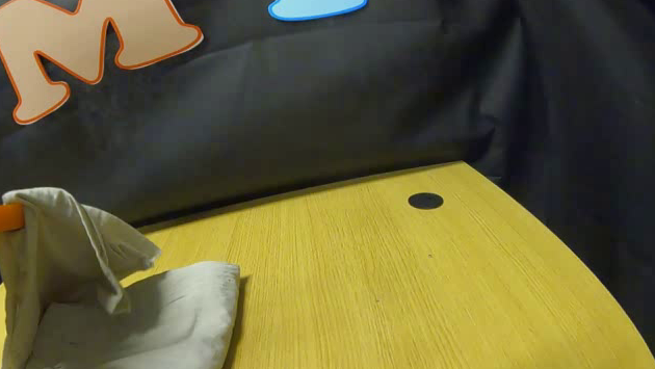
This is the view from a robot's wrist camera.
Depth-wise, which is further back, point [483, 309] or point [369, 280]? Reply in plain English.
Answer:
Point [369, 280] is the farther one.
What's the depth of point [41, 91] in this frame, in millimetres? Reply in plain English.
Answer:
It's roughly 396 mm from the lens.
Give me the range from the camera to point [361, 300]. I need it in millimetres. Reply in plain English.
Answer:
326 mm, roughly.
